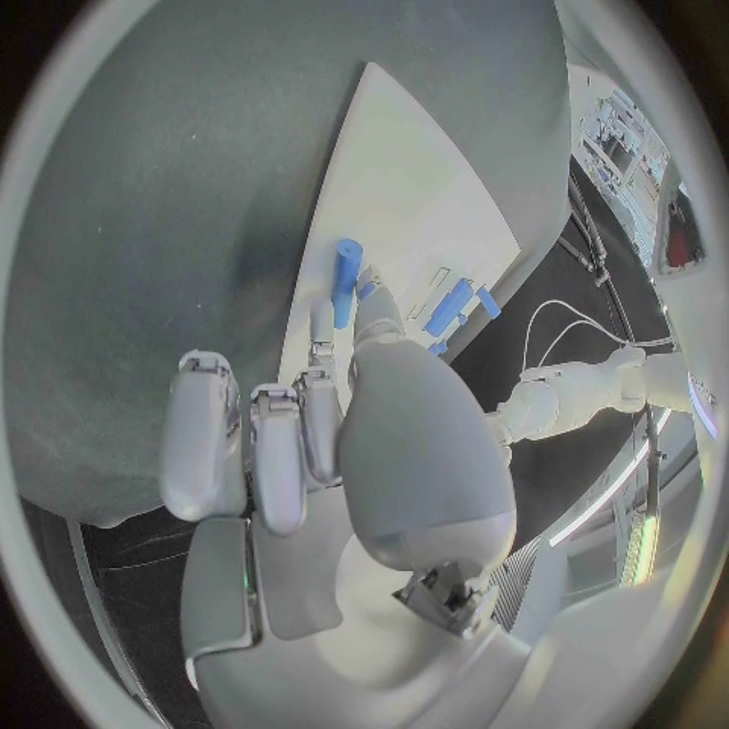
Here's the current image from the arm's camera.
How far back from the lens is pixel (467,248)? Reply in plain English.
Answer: That's 0.178 meters.
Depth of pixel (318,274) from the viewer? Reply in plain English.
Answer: 0.111 meters from the camera.
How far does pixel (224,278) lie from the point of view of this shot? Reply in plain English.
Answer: Its depth is about 0.082 meters.
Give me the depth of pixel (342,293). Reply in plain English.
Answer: Around 0.122 meters.
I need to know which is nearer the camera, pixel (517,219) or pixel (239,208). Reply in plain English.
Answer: Pixel (239,208) is in front.
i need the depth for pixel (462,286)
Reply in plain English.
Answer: 0.178 meters.
